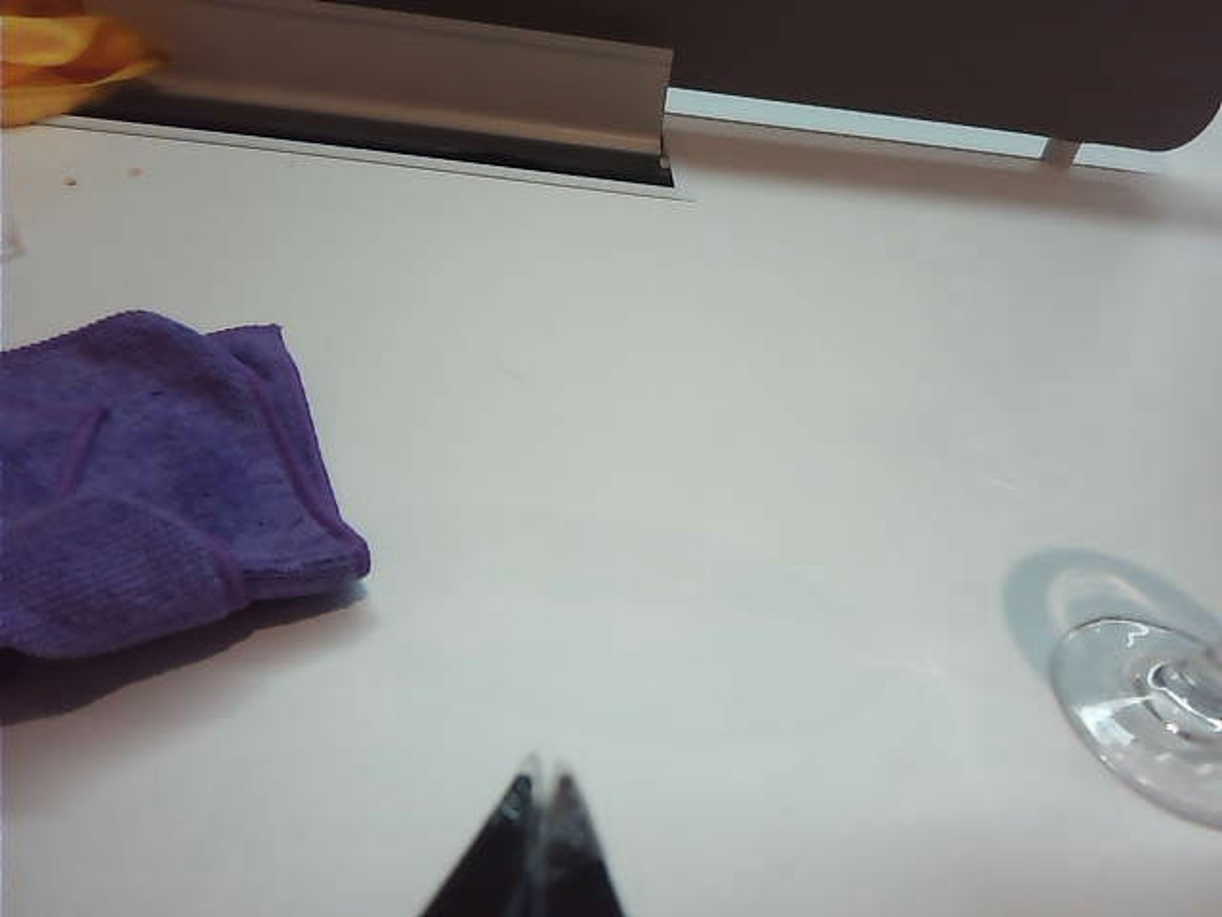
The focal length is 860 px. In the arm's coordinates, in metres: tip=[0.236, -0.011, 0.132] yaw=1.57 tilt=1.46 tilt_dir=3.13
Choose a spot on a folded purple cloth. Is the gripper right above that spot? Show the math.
Folded purple cloth: at (146, 480)
Spot straight below the gripper: below the picture
Gap right in the picture ~ -0.134 m
Gap up in the picture ~ 0.159 m
Picture right, in the arm's axes = (cos(yaw), sin(yaw)) = (cos(1.57), sin(1.57)) = (0.001, 1.000)
Picture up, in the arm's axes = (-sin(yaw), cos(yaw)) = (-1.000, 0.001)
Move = gap right * picture right + gap up * picture up = -0.134 * (0.001, 1.000) + 0.159 * (-1.000, 0.001) = (-0.159, -0.134) m
Target = tip + move = (0.236, -0.011) + (-0.159, -0.134) = (0.077, -0.145) m
Length of the move = sqrt((-0.159)**2 + (-0.134)**2) = 0.208 m
Lined up (within 0.02 m)? 0.208 >= 0.02, so no
